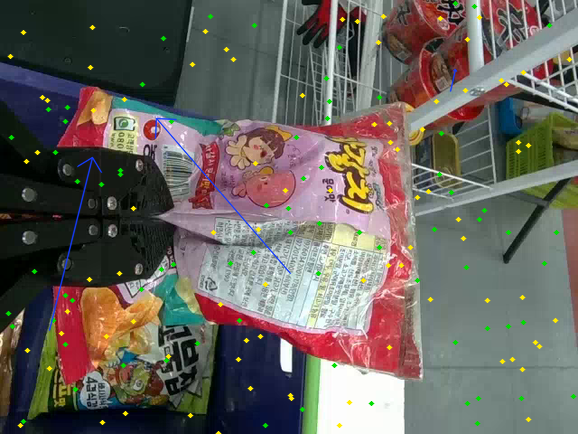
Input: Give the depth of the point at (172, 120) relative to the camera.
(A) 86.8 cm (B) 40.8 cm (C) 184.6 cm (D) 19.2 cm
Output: D
